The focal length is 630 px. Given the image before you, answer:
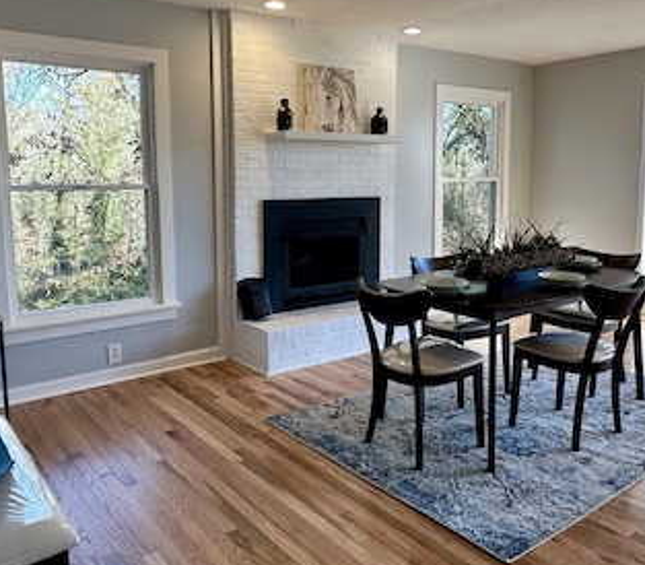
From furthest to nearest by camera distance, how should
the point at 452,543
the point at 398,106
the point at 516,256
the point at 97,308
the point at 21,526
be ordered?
the point at 398,106 > the point at 97,308 > the point at 516,256 > the point at 452,543 > the point at 21,526

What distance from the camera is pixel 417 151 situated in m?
5.69

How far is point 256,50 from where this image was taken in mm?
4636

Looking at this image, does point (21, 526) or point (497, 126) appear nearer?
point (21, 526)

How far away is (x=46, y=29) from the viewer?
161 inches

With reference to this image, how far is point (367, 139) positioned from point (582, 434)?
9.45ft

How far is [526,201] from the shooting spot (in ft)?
21.8

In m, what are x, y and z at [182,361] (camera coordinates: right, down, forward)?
(-0.94, 0.56, 4.84)

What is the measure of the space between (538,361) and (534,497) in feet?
2.58

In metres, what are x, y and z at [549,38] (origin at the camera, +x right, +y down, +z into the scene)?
(1.95, -2.11, 5.03)

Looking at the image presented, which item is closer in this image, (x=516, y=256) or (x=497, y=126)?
(x=516, y=256)

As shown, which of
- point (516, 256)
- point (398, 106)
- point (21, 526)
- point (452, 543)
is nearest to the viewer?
point (21, 526)

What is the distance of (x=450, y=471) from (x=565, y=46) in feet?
13.9

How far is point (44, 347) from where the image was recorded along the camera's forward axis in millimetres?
4369

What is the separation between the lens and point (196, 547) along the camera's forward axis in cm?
259

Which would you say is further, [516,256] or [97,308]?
[97,308]

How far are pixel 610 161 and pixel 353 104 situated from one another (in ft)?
8.79

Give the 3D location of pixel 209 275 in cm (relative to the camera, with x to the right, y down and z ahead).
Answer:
(-78, -6, 488)

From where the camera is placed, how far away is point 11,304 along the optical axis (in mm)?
4257

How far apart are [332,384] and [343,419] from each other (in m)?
0.66

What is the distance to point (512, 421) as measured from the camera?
343 centimetres

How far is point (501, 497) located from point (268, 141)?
10.2 feet

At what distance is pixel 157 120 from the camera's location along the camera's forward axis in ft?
14.7
